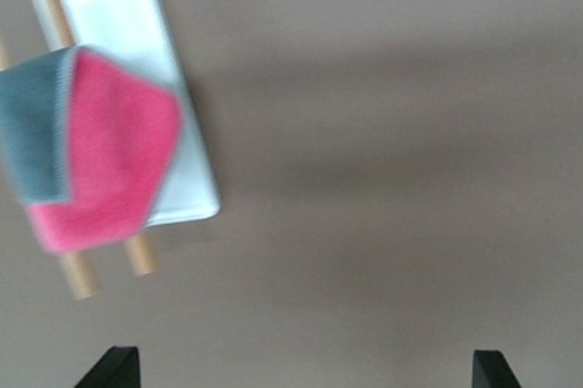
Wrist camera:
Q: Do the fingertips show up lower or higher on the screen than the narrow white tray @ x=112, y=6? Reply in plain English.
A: The fingertips are lower in the image.
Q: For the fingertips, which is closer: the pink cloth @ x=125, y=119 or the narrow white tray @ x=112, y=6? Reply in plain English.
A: Go with the pink cloth.
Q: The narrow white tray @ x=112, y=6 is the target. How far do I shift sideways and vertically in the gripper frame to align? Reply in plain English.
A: You'd move 7.7 inches left and 6.2 inches up.
